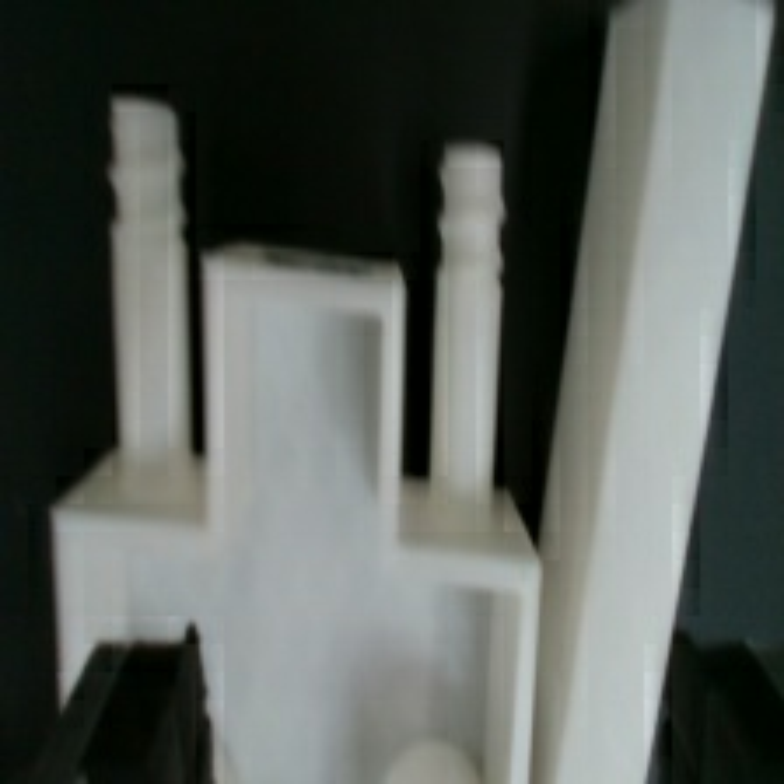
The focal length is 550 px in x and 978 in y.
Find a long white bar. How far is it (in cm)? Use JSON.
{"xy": [649, 386], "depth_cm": 11.2}
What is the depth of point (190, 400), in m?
0.136
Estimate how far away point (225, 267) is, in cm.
11.0
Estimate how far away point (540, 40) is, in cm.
13.3
